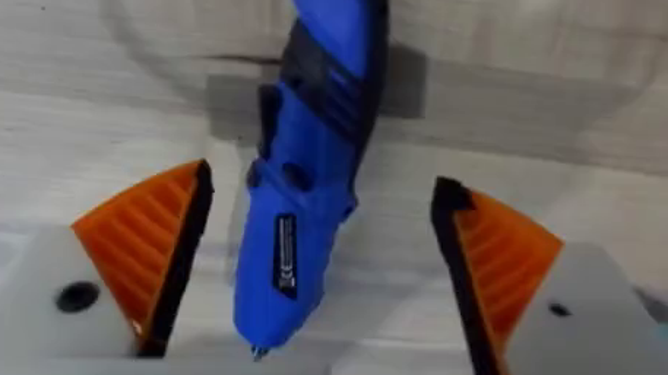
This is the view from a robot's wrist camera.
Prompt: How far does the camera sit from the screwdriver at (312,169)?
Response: 9.5 inches

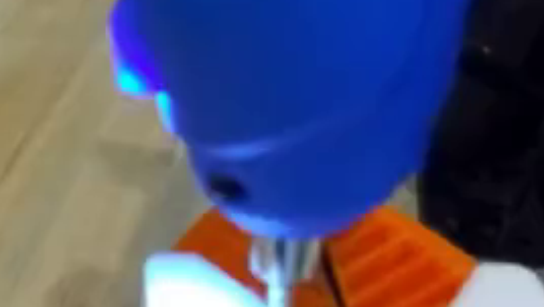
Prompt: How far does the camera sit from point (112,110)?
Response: 19.6 inches

